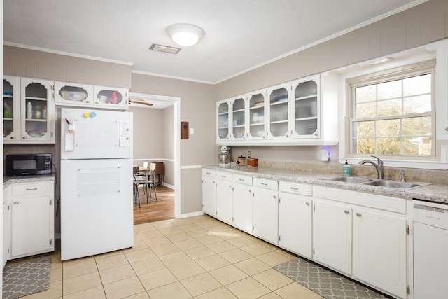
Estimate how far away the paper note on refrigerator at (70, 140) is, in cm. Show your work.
Edge pixels: (69, 129), (69, 151)
Physical span ~ 23.7 cm
Span in the image = 151 - 129 = 22 px
Focal length ~ 270 px
Depth = focal length * physical span / span in the image = 270 * 23.7 / 22 = 290.9 cm
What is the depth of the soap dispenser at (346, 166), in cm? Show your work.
Edge pixels: (346, 159), (346, 175)
Physical span ~ 18.0 cm
Span in the image = 175 - 159 = 16 px
Depth = focal length * physical span / span in the image = 270 * 18.0 / 16 = 303.8 cm
